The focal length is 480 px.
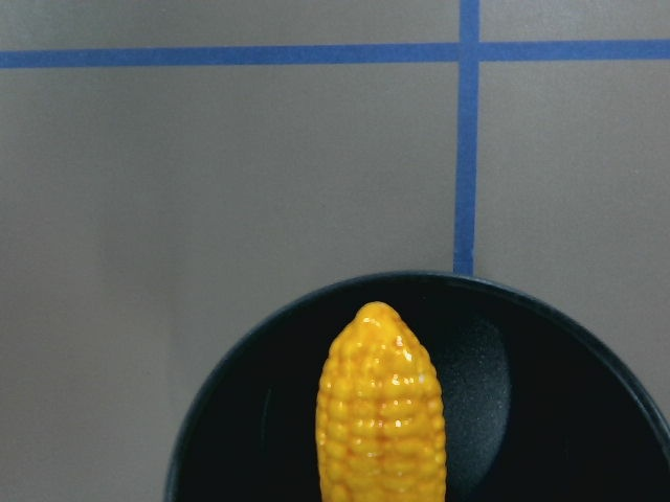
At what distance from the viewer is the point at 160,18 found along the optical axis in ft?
0.874

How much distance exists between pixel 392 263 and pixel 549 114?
0.357 ft

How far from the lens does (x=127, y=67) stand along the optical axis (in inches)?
10.53

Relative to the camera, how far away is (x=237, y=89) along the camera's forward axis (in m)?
0.261

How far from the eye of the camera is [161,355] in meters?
0.260

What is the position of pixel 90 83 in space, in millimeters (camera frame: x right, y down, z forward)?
(-137, -93, 269)

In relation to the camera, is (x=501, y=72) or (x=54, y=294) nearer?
(x=501, y=72)

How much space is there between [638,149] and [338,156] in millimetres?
149

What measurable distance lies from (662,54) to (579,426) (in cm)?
18.5

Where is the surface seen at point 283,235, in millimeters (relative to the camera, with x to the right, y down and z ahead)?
(-28, -7, 256)

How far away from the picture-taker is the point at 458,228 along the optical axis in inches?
9.69

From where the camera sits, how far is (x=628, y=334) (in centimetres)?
23.7

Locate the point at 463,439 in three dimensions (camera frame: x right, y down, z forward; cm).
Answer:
(6.3, 9.4, 23.7)

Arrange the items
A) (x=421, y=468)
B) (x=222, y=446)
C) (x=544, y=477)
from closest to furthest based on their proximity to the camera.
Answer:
(x=421, y=468) < (x=222, y=446) < (x=544, y=477)

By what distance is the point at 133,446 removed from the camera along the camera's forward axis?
26.0cm

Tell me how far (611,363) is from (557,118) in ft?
0.451

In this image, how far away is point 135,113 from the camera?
26.6cm

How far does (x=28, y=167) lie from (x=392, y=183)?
204mm

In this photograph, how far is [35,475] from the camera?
26.5cm

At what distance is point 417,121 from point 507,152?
0.048m

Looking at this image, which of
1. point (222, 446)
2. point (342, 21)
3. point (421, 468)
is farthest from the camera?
point (342, 21)

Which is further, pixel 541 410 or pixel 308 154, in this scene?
pixel 308 154
